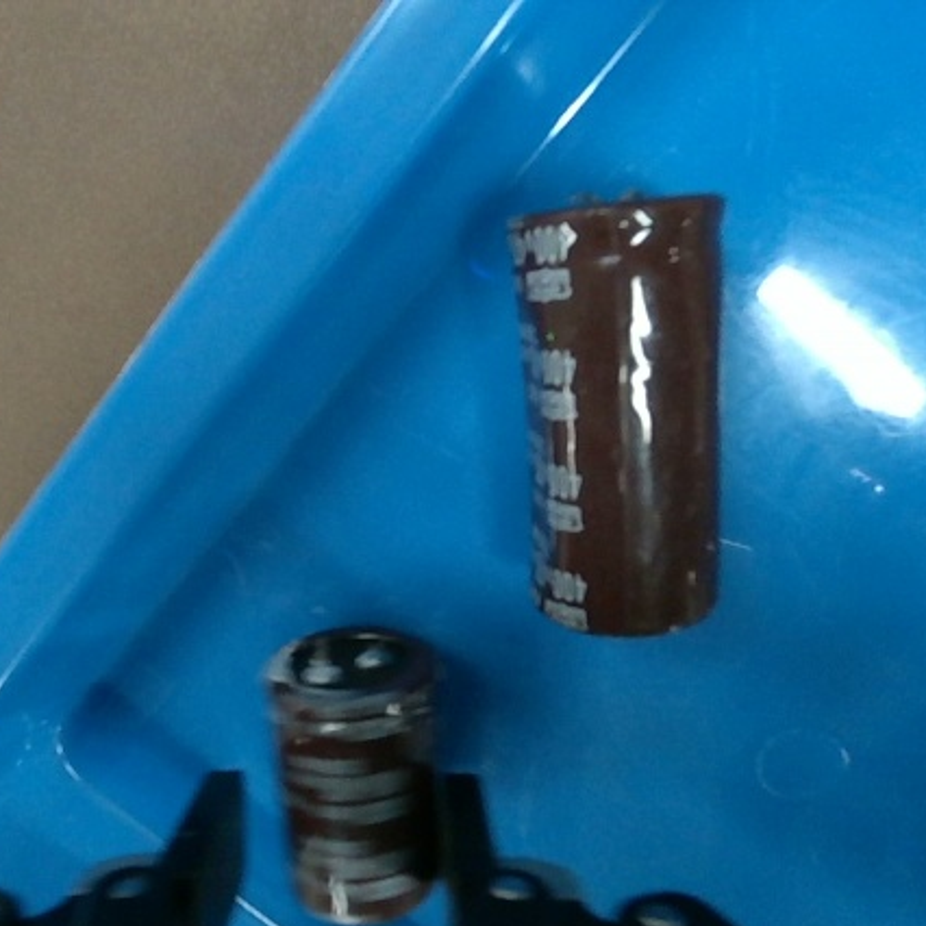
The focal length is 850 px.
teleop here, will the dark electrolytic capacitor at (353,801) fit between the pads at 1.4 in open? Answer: Yes.
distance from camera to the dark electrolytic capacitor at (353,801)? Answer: Somewhere near 13.2 cm.
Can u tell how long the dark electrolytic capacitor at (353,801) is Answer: Probably 4.9 cm.
